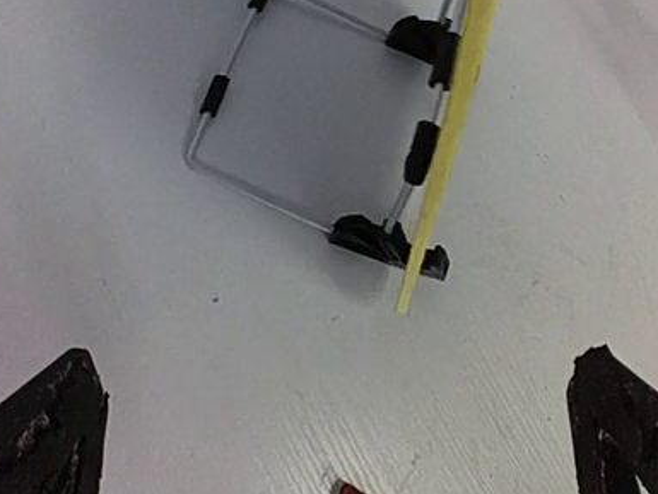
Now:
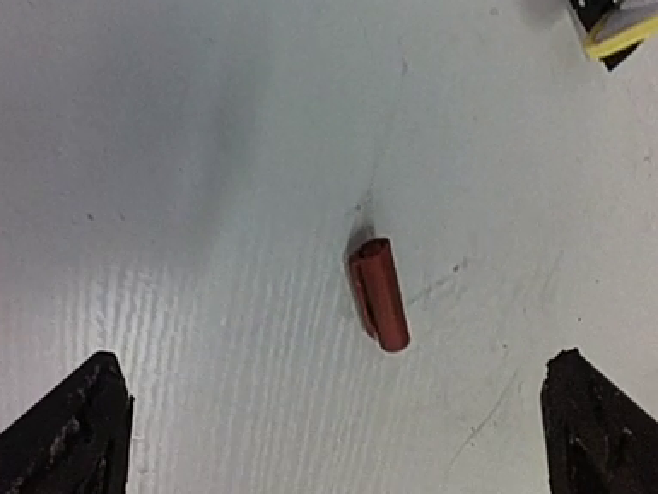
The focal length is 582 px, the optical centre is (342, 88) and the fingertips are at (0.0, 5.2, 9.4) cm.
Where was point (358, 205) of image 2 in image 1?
[324, 472]
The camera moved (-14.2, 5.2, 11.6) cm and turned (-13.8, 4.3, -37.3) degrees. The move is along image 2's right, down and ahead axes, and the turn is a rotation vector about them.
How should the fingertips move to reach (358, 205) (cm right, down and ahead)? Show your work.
Same point in image 1: (324, 472)
Lens distortion: too large to triangulate
Depth by eye ≈ 19.0 cm
Right of the camera = (x - centre x) * depth / focal length = (358 - 342) * 19.0 / 582 = 0.5 cm
Down from the camera = (y - centre y) * depth / focal length = (205 - 88) * 19.0 / 582 = 3.8 cm
Offset = (right, down, depth) - fingertips = (0.5, 3.8, 19.0) - (0.0, 5.2, 9.4) = (0.5, -1.4, 9.6) cm
Is that point where the fingertips would close? no
